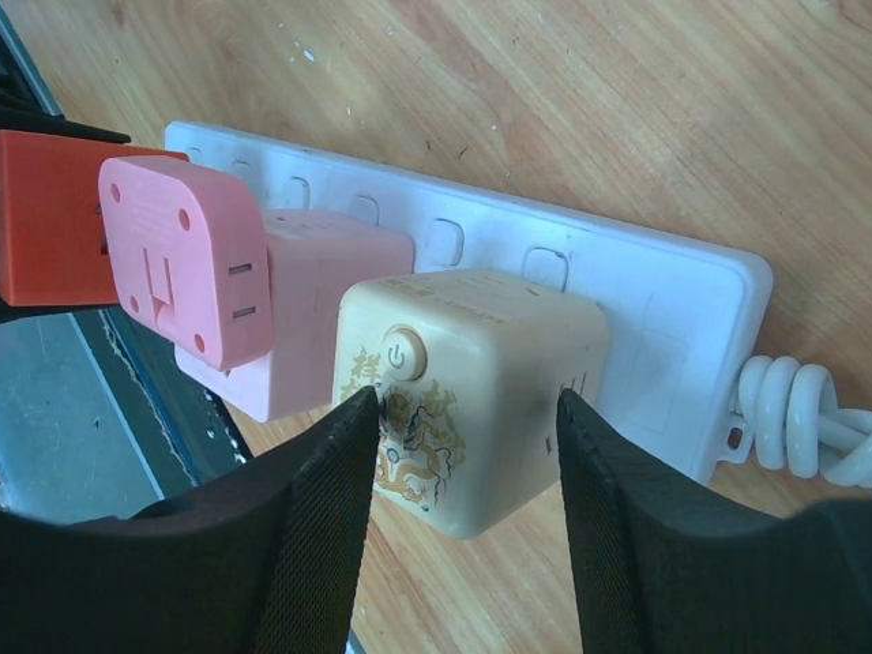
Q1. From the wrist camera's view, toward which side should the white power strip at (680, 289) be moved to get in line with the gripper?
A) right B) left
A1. B

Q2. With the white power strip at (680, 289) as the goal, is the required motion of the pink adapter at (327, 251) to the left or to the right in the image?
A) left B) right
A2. B

